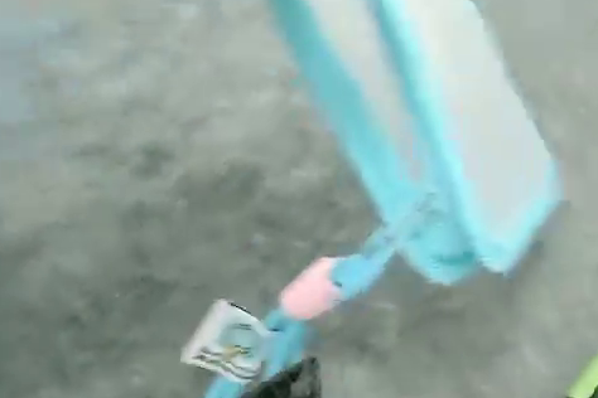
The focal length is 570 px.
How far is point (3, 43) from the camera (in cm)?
25.6
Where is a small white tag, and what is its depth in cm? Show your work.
Pixel: (228, 343)
Opposite edges: (197, 328), (266, 352)
Apparent size = sqrt((266 - 197)^2 + (352 - 328)^2) = 73 px
Actual size ≈ 3.1 cm
Distance = focal length * actual size / apparent size = 570 * 3.1 / 73 = 24.2 cm
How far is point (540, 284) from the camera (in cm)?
32.3
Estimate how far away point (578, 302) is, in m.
0.329
